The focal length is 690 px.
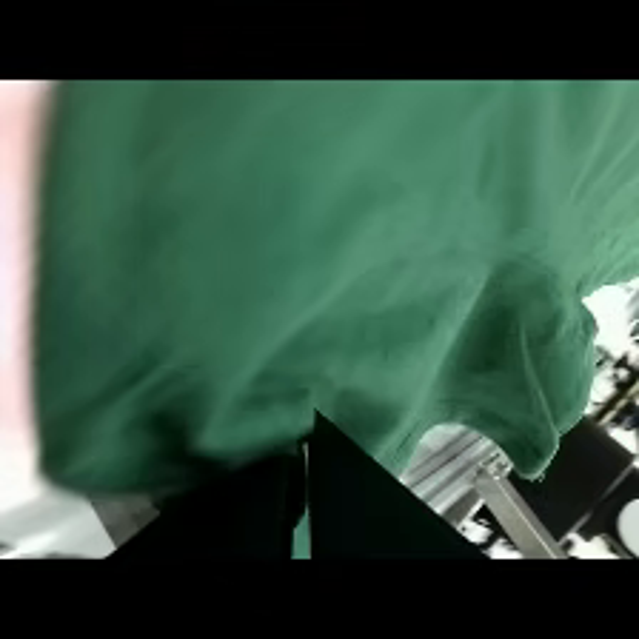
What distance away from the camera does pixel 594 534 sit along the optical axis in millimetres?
593

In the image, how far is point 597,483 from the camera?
0.580 m

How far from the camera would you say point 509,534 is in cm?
45.9

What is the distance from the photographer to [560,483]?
0.596 m

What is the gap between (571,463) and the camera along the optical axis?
0.594 meters

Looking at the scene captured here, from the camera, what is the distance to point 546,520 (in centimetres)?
60.6

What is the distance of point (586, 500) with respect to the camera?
0.581m

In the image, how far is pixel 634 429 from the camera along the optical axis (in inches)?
98.19

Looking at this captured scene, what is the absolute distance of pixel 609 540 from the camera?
23.08 inches
